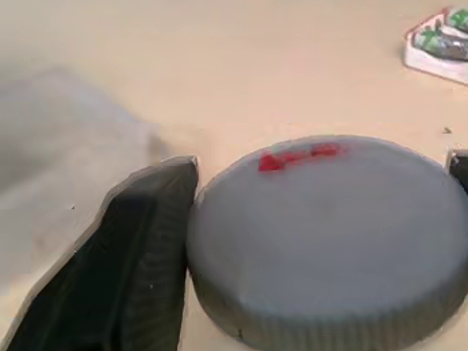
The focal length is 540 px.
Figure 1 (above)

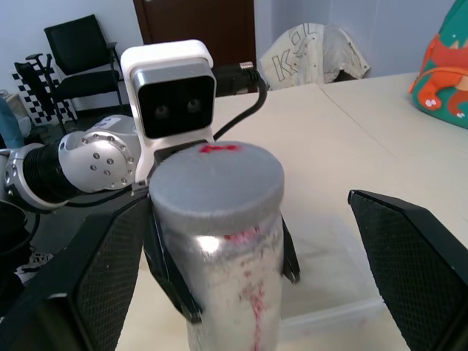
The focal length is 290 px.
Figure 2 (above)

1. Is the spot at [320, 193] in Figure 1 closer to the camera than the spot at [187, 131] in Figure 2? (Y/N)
Y.
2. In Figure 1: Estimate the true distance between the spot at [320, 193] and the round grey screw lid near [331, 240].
1.2 centimeters.
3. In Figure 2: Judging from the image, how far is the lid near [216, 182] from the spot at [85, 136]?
18.8 centimeters.
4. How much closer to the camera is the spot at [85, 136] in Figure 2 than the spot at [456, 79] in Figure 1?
9.1 centimeters.
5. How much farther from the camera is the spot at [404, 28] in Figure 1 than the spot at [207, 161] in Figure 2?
29.2 centimeters.
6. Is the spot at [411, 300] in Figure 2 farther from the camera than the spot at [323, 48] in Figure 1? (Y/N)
N.
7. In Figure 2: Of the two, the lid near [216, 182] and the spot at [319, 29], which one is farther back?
The spot at [319, 29].
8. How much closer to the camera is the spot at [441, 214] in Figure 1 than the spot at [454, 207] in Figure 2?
26.3 centimeters.
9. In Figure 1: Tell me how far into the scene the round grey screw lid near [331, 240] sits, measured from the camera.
8.1 centimeters.
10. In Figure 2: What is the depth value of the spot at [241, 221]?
9.3 centimeters.
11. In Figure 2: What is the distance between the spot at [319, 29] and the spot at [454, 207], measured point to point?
115.9 centimeters.
